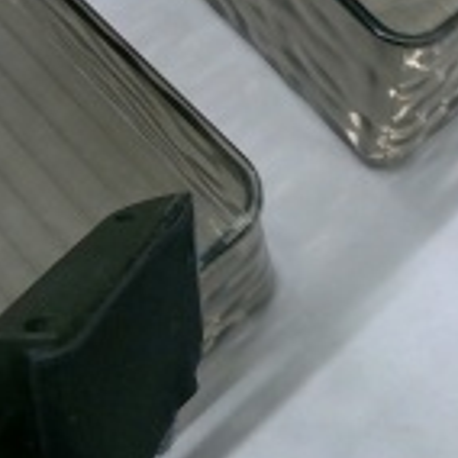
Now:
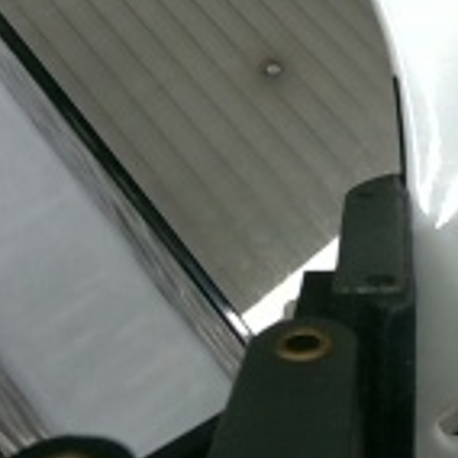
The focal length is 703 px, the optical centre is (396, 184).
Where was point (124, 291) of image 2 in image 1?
[183, 12]
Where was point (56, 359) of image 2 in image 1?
hidden
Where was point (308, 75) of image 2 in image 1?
out of view
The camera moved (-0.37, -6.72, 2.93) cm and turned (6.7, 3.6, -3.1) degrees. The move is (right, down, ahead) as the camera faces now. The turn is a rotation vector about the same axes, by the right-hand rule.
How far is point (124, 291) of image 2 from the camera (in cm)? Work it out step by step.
Match in image 1: (183, 12)
Lens distortion: small
Without the rotation = (183, 12) rotated by (-6.7, -3.6, 3.1) degrees = (147, 82)
Parallax in y = 82 - 291 = -209 px
Pixels from centre = 82 - 184 = -102 px
Depth = (focal length × move down - pixels from centre × move ahead) / parallax = (703 × (-6.72) - (-102) × 2.93) / (-209) = (-4724.16 - (-298.86)) / (-209) = -4425.3 / (-209) = 21.2 cm
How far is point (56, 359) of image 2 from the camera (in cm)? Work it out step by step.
Match in image 1: hidden, so can't triangulate
Depth by eye ≈ 19.8 cm
